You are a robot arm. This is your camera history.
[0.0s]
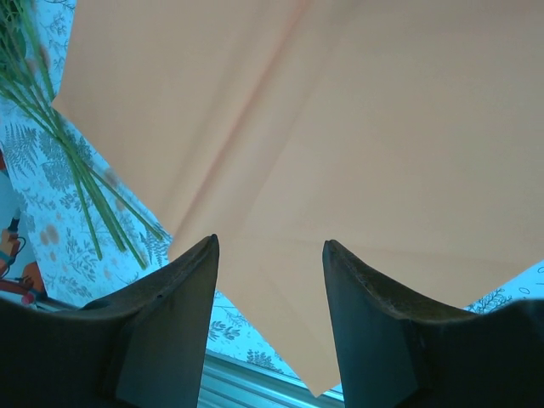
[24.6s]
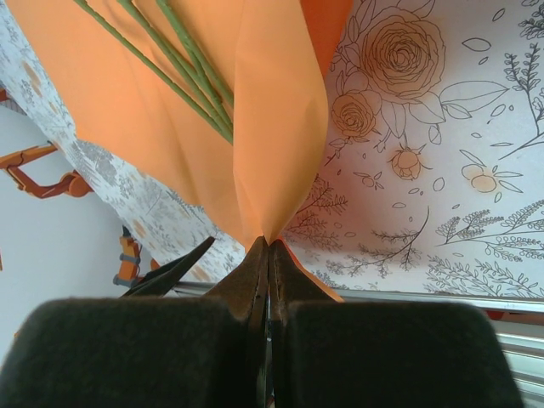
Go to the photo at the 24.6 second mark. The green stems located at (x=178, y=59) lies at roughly 232 mm from the camera.
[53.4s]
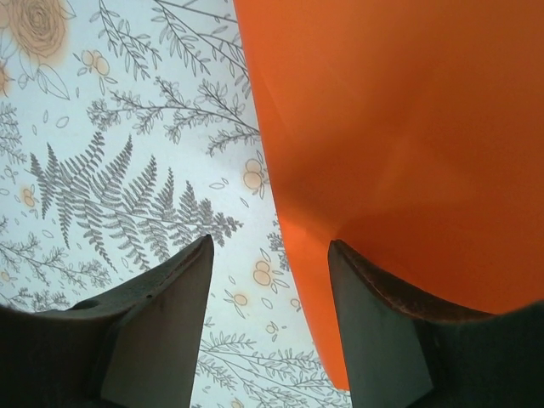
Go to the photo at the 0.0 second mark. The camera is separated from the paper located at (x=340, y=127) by 287 mm.
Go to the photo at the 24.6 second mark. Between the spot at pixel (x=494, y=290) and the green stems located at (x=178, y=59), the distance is 251 mm.
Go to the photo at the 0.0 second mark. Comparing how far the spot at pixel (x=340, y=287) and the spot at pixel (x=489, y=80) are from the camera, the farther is the spot at pixel (x=489, y=80).
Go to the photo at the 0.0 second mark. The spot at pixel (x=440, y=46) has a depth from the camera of 235 mm.
